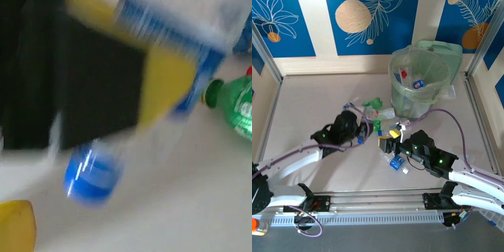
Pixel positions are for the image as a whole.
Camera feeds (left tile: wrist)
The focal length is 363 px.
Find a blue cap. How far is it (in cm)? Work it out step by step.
Location: (87, 174)
Opposite edges: (69, 163), (115, 186)
Size in pixels = sqrt((115 - 69)^2 + (186 - 163)^2) = 51 px
Physical size ≈ 2.8 cm
Depth = focal length * physical size / size in pixels = 363 * 2.8 / 51 = 19.9 cm
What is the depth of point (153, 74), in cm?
14.3
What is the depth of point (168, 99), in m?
0.153
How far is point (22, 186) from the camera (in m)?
0.437
